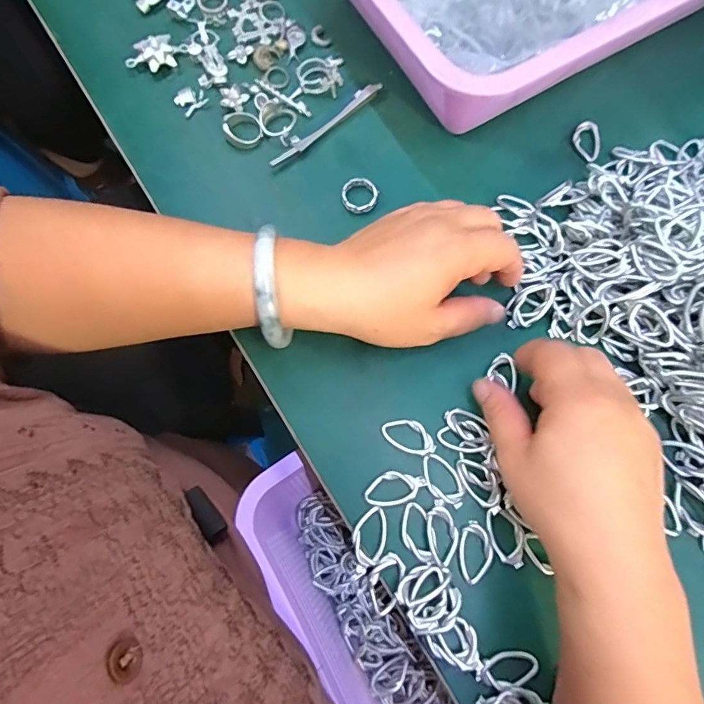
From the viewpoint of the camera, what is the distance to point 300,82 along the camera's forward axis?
335 mm

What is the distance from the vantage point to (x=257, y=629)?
20.4cm

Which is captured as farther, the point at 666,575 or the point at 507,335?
the point at 507,335

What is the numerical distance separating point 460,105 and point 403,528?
25.8 cm

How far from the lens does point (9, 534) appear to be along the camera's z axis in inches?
6.11

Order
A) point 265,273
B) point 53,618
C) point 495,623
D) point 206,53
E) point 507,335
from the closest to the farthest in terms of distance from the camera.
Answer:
point 53,618, point 265,273, point 495,623, point 507,335, point 206,53

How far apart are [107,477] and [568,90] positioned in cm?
38.3

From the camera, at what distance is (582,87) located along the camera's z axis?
1.094 ft

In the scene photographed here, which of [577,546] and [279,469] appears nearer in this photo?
[577,546]

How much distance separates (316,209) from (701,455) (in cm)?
28.4

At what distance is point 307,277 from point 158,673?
6.87 inches

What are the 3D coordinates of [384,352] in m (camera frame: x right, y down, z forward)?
(0.021, 0.000, 0.295)

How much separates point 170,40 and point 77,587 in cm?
35.8

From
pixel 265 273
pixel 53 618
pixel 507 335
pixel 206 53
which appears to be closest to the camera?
pixel 53 618

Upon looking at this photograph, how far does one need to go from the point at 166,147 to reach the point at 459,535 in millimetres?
324

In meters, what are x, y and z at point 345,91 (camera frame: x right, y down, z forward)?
(-0.005, -0.193, 0.338)

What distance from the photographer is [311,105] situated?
1.099 feet

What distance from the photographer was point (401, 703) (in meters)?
0.33

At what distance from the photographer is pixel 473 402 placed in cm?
28.7

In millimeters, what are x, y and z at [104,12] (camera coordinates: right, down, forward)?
(-191, -263, 354)

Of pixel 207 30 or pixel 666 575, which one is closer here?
pixel 666 575

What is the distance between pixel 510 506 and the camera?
10.75 inches

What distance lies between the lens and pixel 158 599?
0.18 metres
